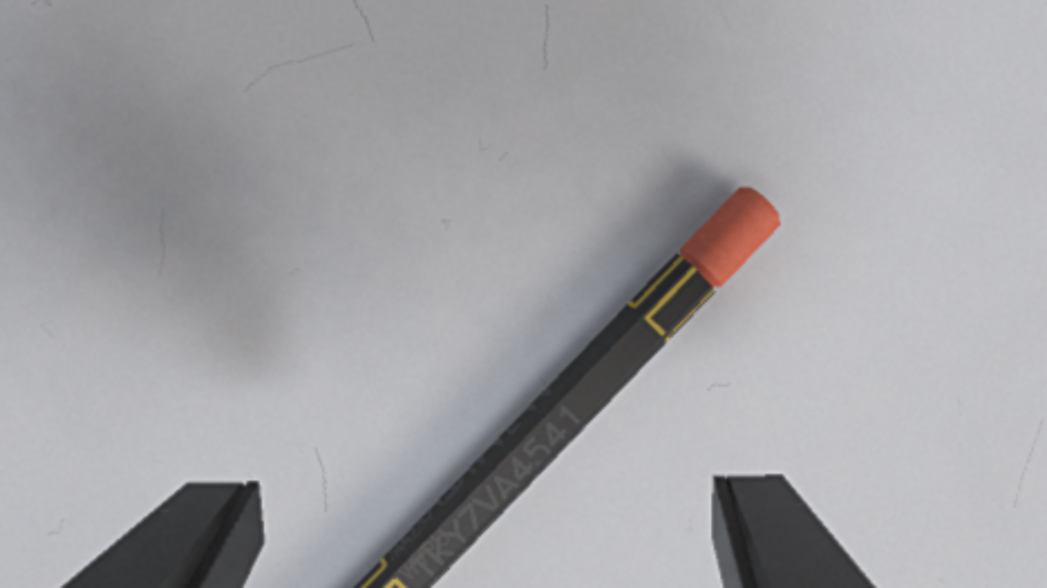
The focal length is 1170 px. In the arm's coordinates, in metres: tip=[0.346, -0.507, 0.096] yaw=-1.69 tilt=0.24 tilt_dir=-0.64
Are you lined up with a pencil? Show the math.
Pencil: at (479, 497)
Spot straight below the gripper: (476, 441)
Offset right in the picture ≈ 0.001 m
Offset up in the picture ≈ -0.006 m
Picture right, in the arm's axes = (cos(yaw), sin(yaw)) = (cos(-1.69), sin(-1.69)) = (-0.119, -0.993)
Picture up, in the arm's axes = (-sin(yaw), cos(yaw)) = (0.993, -0.119)
Move = offset right * picture right + offset up * picture up = 0.001 * (-0.119, -0.993) + (-0.006) * (0.993, -0.119) = (-0.006, 0.000) m
Goal = tip + move = (0.346, -0.507) + (-0.006, 0.000) = (0.340, -0.507) m
Distance to move = sqrt((-0.006)^2 + 0.000^2) = 0.006 m
Lined up (within 0.02 m)? 0.006 < 0.02, so yes
